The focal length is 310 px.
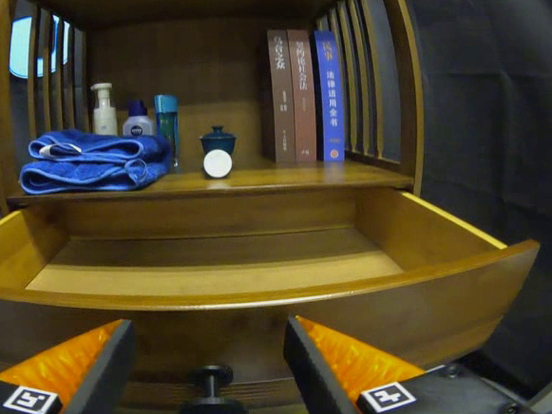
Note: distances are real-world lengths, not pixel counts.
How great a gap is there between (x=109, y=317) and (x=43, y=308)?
0.124 ft

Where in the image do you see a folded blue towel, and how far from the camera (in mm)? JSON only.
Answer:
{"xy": [94, 162], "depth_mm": 319}

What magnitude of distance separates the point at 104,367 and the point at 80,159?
0.316 m

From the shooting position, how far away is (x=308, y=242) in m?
0.470

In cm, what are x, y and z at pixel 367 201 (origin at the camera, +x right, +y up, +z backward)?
(14.3, 0.9, -47.1)

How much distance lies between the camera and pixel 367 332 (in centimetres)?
15.7

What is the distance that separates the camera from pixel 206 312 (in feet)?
0.438

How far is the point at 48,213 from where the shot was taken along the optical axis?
364 millimetres

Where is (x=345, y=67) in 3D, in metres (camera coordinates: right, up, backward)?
(0.145, 0.298, -0.530)

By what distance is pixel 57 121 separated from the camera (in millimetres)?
425

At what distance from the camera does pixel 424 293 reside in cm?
15.9

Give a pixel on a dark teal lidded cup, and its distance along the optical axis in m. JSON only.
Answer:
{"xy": [218, 139], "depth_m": 0.536}

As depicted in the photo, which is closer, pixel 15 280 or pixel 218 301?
pixel 218 301

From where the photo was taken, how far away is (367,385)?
0.272ft

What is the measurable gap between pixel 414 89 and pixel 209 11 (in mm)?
472

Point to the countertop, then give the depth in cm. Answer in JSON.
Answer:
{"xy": [317, 178], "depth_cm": 39.6}

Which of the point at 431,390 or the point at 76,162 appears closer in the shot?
the point at 431,390

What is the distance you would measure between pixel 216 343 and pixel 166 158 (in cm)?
39.2

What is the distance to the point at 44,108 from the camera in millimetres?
377

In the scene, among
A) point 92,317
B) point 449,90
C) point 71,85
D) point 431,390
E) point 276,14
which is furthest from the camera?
point 449,90

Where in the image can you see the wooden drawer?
(213, 295)
